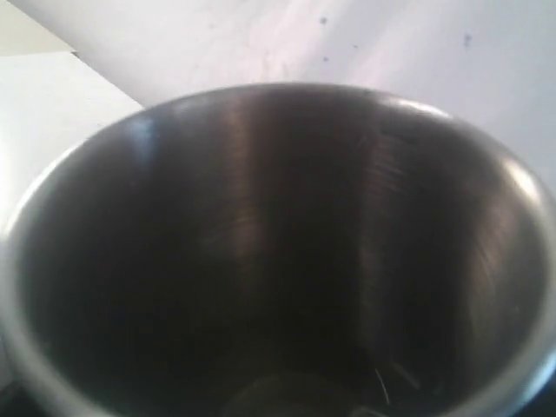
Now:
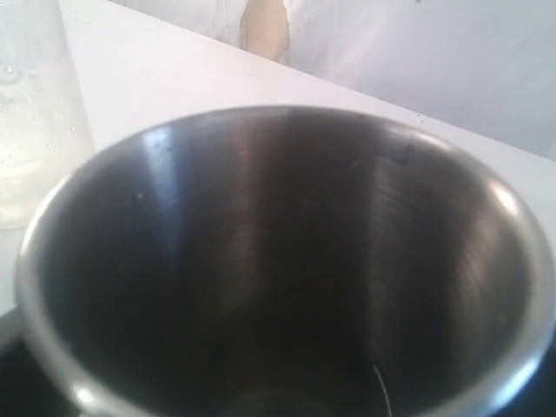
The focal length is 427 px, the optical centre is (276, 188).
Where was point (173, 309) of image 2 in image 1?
on the gripper
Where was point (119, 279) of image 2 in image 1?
on the gripper
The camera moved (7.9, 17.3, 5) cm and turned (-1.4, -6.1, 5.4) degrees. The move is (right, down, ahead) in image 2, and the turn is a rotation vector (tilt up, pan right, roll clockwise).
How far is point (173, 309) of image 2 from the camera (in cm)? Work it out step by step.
Match in image 1: it moves with the camera, so can't triangulate
Estimated depth: about 11.8 cm
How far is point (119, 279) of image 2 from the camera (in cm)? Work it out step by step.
Match in image 1: it moves with the camera, so can't triangulate
Estimated depth: about 9.6 cm
